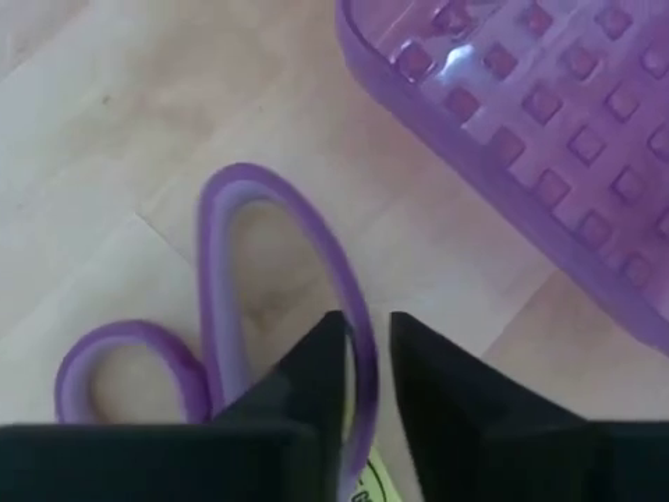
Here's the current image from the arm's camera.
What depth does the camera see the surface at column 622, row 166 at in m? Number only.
0.128
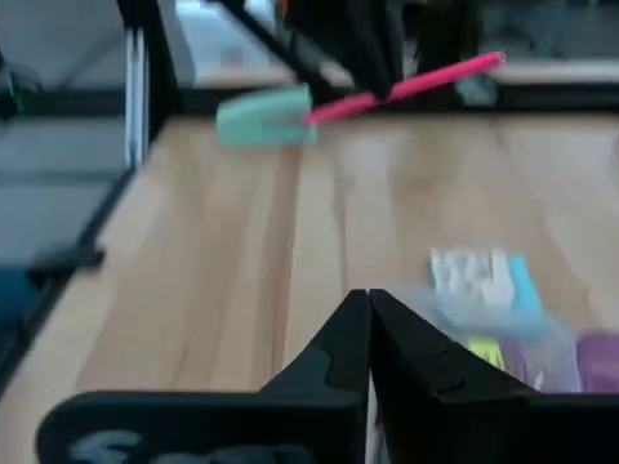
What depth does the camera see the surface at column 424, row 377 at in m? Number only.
0.062
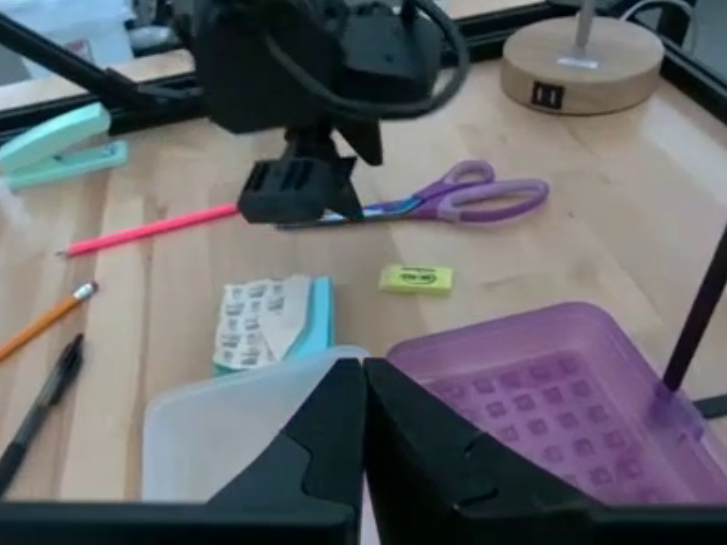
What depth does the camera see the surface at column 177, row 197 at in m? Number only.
0.509
